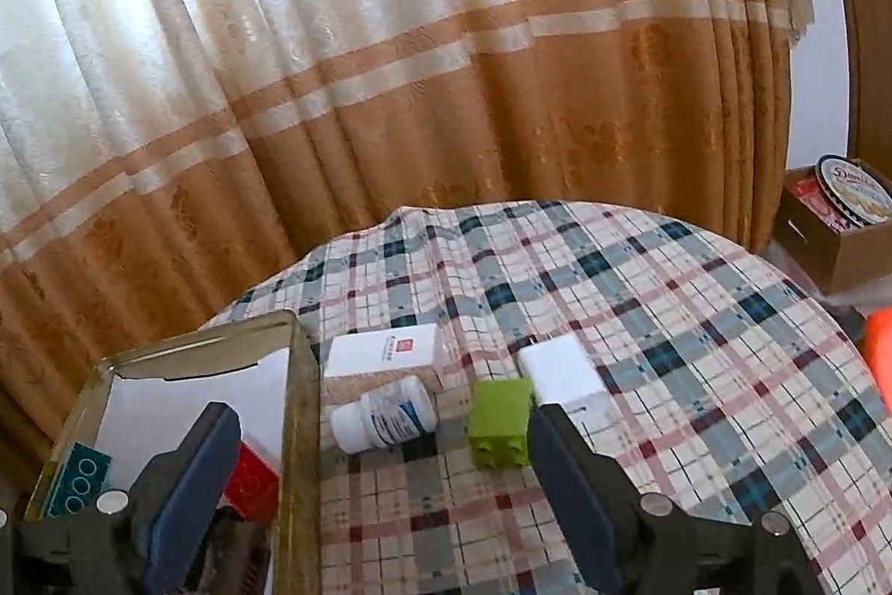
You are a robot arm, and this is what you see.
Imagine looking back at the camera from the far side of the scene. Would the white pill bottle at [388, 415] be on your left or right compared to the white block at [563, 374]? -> right
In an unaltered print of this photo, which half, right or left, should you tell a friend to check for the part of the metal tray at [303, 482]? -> left
